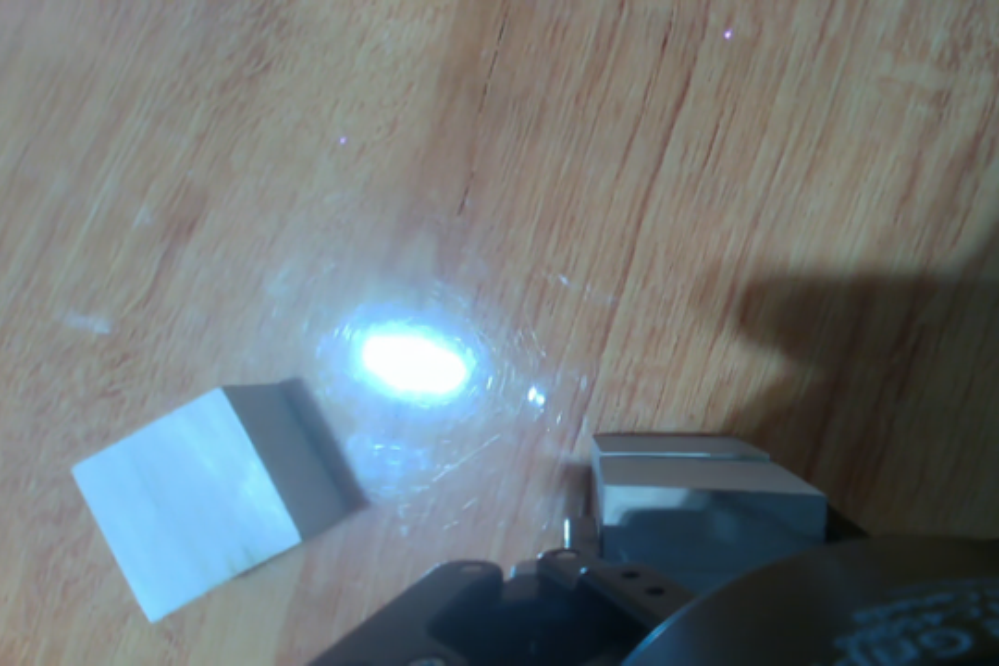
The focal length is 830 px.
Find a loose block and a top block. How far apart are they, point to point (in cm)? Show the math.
Loose block: pixel (206, 500), depth ≈ 23.8 cm
Top block: pixel (707, 491), depth ≈ 18.6 cm
Difference in the image plane ≈ 13.4 cm
Depth difference = 23.8 − 18.6 = 5.2 cm
Straight-line distance = √(difference in the image plane² + depth difference²) = √(13.4² + 5.2²) = 14.4 cm
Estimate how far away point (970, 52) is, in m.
0.287
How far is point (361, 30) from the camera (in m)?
0.289
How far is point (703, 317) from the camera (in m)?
0.287
